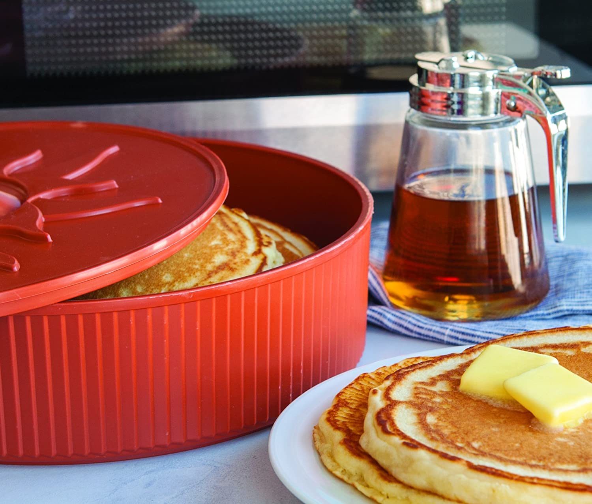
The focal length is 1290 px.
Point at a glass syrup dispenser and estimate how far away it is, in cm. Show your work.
Pixel: (475, 188)
Endpoints: (459, 318), (492, 55)
Span in pixels = √((492 - 459)² + (318 - 55)²) = 265 px
True span ≈ 13.7 cm
Depth = focal length × true span / span in pixels = 1290 × 13.7 / 265 = 66.7 cm
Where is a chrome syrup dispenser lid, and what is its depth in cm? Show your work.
Pixel: (498, 98)
Endpoints: (420, 53), (565, 154)
Span in pixels = √((565 - 420)² + (154 - 53)²) = 177 px
True span ≈ 8.9 cm
Depth = focal length × true span / span in pixels = 1290 × 8.9 / 177 = 64.9 cm
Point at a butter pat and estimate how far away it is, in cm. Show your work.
Pixel: (499, 370)
Endpoints: (460, 386), (550, 355)
Span in pixels = √((550 - 460)² + (386 - 355)²) = 95 px
True span ≈ 4.0 cm
Depth = focal length × true span / span in pixels = 1290 × 4.0 / 95 = 54.3 cm
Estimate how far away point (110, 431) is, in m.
0.55
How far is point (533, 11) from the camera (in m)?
0.77
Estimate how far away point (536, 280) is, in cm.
68.5
